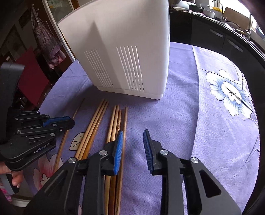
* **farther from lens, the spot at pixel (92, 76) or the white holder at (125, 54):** spot at pixel (92, 76)
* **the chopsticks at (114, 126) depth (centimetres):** 15.5
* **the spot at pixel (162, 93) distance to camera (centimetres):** 14.8
